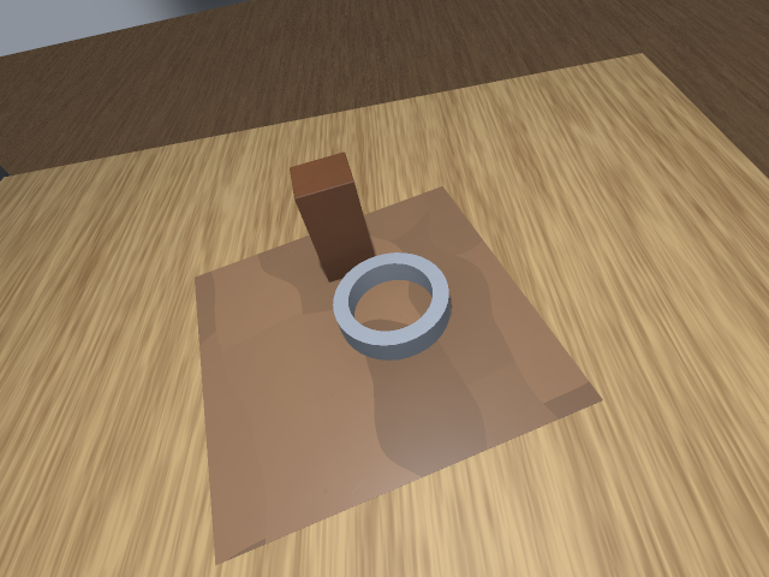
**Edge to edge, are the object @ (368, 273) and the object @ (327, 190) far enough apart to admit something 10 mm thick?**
no

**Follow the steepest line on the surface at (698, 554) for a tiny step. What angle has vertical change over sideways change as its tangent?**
roughly 0 deg

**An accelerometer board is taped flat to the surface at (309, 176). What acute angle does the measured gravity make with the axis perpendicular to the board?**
roughly 0 deg

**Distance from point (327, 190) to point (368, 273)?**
roughly 90 mm

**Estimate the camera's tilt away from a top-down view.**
roughly 40 deg

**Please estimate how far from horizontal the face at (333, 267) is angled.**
roughly 90 deg

